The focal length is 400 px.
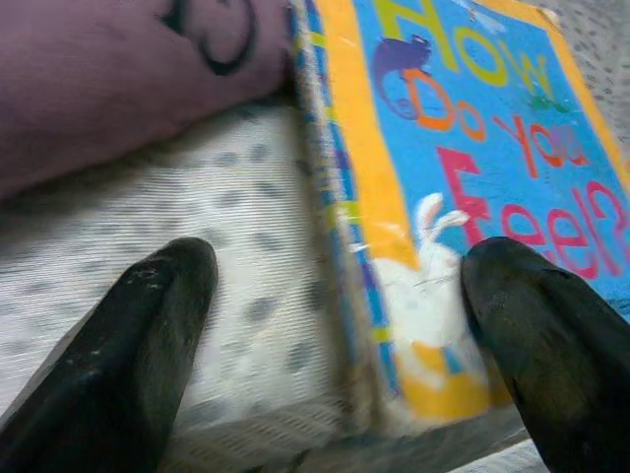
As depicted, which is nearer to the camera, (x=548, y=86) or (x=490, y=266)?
(x=490, y=266)

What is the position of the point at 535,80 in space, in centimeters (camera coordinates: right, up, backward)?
(9.3, 6.7, -17.1)

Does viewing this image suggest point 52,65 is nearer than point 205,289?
Yes

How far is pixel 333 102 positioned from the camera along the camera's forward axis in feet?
0.352

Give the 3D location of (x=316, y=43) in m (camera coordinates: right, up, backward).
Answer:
(0.000, 0.054, -0.112)

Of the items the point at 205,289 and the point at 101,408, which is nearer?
the point at 101,408

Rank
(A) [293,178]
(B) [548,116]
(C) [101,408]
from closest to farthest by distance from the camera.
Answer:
(C) [101,408] < (A) [293,178] < (B) [548,116]

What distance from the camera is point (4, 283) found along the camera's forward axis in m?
0.082

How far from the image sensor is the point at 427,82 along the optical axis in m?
0.133

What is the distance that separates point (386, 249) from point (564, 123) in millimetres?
124

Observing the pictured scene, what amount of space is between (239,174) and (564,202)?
113mm

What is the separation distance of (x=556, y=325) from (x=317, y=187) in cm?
6.3

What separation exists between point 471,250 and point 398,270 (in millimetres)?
21

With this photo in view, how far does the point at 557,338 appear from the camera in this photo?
66mm

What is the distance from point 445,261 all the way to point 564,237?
0.056 m

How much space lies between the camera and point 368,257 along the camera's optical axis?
0.303ft

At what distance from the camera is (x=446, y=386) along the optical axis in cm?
8.5

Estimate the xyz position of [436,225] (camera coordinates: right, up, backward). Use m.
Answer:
(0.032, 0.003, -0.108)

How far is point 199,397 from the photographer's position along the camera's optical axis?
0.271ft

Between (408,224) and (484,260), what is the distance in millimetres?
21

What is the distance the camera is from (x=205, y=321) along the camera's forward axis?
0.093 m

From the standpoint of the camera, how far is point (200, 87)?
0.310 ft

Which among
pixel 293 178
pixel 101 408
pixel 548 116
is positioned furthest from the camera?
pixel 548 116
